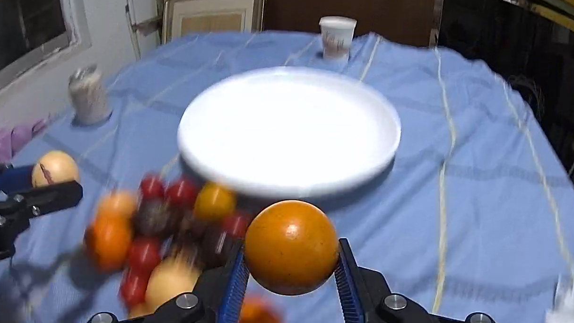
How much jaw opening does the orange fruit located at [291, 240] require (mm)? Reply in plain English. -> roughly 35 millimetres
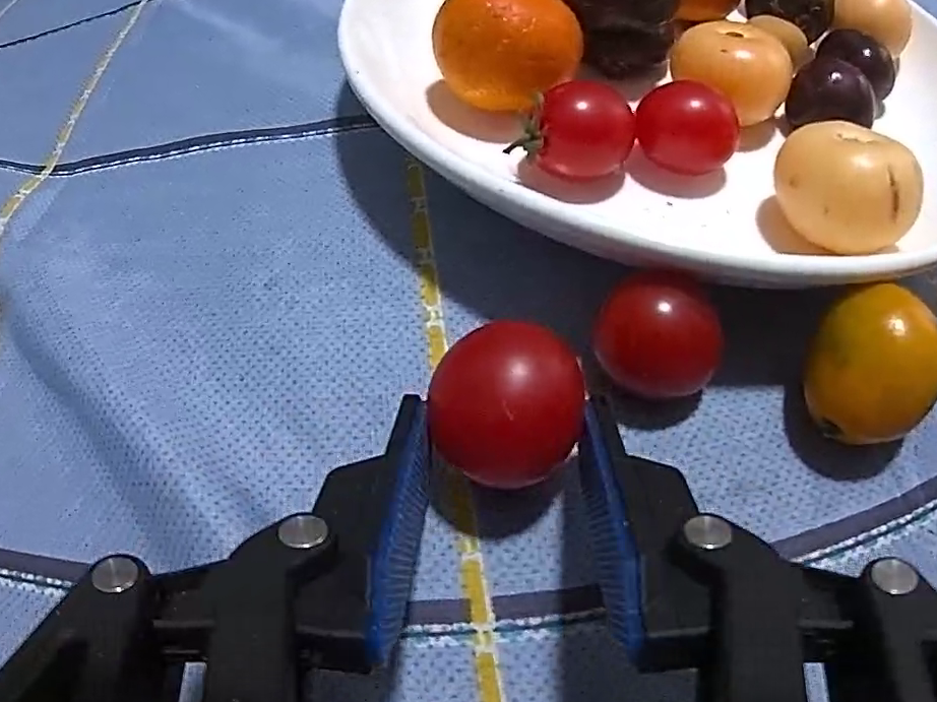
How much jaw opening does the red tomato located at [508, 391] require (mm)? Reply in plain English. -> roughly 29 millimetres
